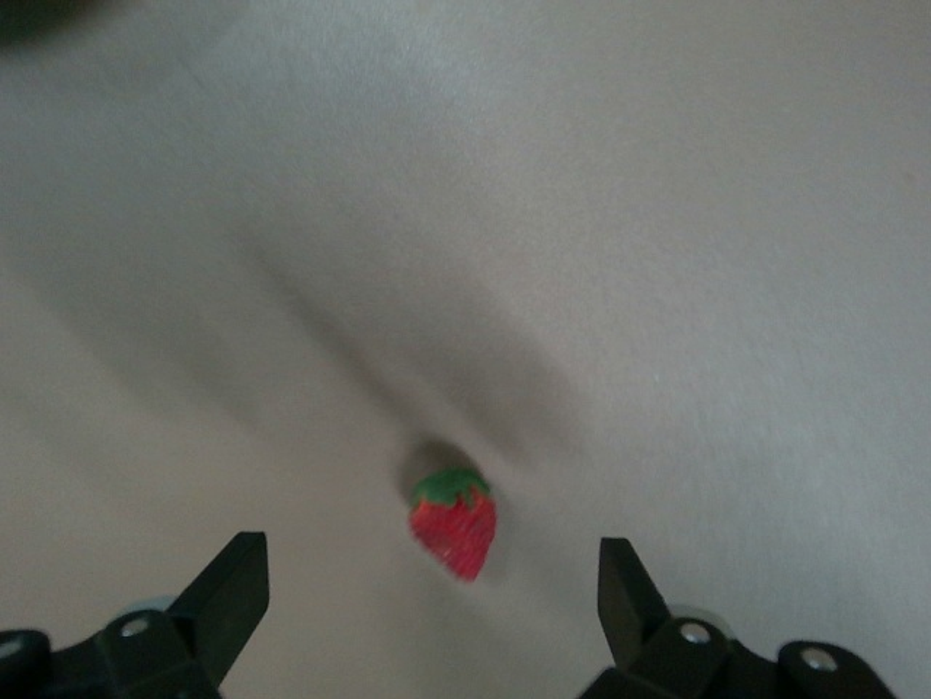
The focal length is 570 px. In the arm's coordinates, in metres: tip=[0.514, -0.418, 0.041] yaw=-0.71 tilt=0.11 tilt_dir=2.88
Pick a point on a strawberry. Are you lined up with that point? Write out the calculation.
Strawberry: at (451, 520)
Spot straight below the gripper: (444, 537)
Offset right in the image ≈ 0.002 m
Offset up in the image ≈ 0.006 m
Image right, in the arm's axes = (cos(yaw), sin(yaw)) = (cos(-0.71), sin(-0.71)) = (0.758, -0.652)
Image up, in the arm's axes = (-sin(yaw), cos(yaw)) = (0.652, 0.758)
Move = offset right * image right + offset up * image up = 0.002 * (0.758, -0.652) + 0.006 * (0.652, 0.758) = (0.005, 0.003) m
Goal = tip + move = (0.514, -0.418) + (0.005, 0.003) = (0.519, -0.415) m
Length of the move = sqrt(0.005^2 + 0.003^2) = 0.006 m
Lined up (within 0.02 m)? 0.006 < 0.02, so yes
